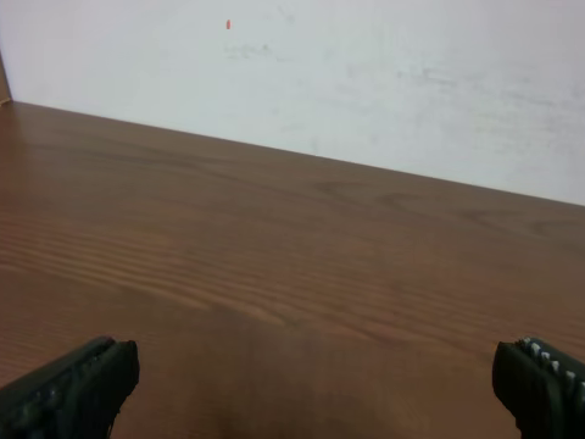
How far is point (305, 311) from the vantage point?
33.7 centimetres

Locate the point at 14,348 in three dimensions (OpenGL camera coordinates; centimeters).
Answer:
(-19.0, -8.8, -28.1)

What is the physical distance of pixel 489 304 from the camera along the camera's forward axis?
0.369 m

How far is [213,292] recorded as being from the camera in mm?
347

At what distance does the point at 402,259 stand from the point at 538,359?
342 mm

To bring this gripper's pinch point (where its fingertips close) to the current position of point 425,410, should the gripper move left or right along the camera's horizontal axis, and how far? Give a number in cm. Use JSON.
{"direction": "right", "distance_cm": 8.8}

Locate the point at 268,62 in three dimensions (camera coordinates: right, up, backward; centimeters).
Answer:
(-3.3, 22.1, -56.1)

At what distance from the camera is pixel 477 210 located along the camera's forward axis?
52.7cm

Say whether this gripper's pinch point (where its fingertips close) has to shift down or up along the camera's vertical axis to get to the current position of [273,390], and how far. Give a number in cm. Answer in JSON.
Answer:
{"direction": "down", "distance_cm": 8.3}

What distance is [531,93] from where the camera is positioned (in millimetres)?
517

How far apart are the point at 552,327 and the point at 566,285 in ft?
0.267

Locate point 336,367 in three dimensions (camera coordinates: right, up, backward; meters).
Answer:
(0.033, -0.110, -0.292)

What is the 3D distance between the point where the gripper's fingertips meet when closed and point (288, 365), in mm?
209

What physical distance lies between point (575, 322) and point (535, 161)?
0.289m

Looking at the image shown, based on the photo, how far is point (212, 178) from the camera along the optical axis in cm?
52.0

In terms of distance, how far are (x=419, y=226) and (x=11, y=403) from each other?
45.8cm

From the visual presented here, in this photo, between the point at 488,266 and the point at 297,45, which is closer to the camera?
the point at 488,266

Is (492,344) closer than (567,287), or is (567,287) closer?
(492,344)

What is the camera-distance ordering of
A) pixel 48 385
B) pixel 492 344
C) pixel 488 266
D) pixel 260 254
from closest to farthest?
pixel 48 385 → pixel 492 344 → pixel 260 254 → pixel 488 266

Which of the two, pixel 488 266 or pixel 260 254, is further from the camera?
pixel 488 266

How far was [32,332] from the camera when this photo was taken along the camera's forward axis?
11.53 inches

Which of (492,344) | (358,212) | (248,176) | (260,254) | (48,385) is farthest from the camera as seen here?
(248,176)

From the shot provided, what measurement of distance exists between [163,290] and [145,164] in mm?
247

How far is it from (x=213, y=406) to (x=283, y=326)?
0.274 feet

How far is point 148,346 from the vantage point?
0.292 m

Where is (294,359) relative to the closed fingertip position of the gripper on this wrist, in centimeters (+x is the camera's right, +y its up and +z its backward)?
(-0.4, -7.0, -20.0)

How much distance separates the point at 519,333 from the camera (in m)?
0.340
